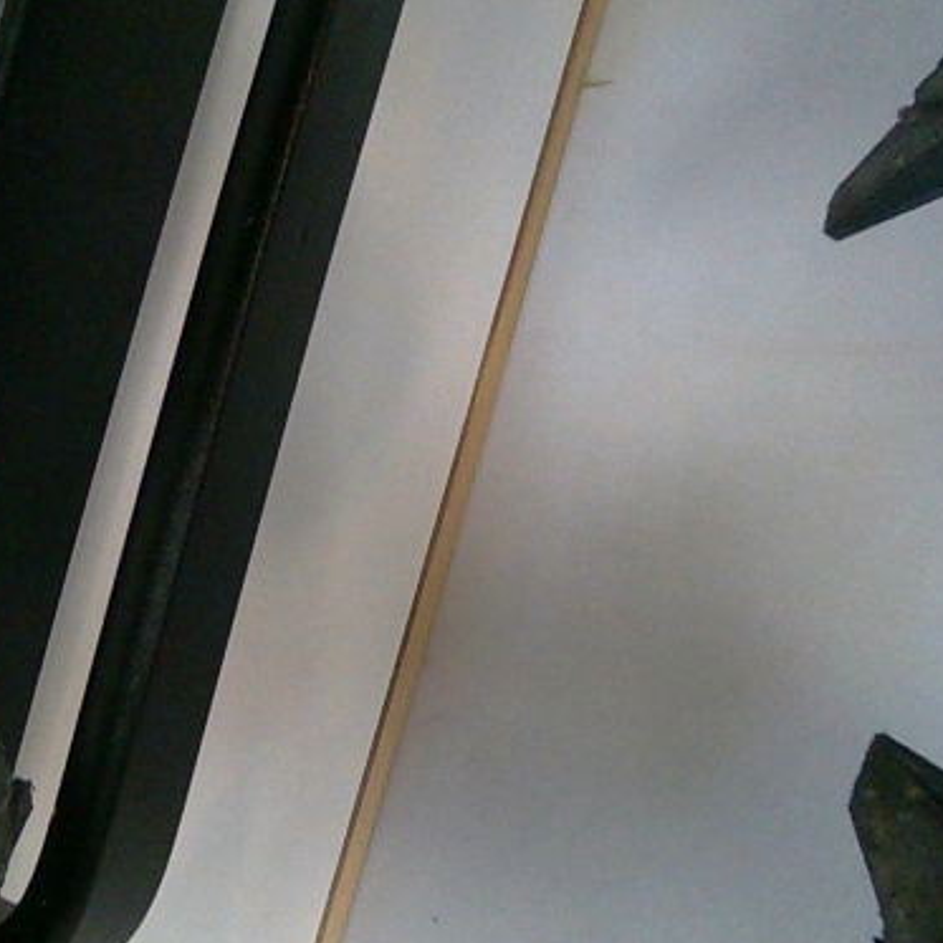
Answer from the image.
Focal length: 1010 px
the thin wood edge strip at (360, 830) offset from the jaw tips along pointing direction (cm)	9.9
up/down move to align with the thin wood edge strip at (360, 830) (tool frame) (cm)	down: 10.6
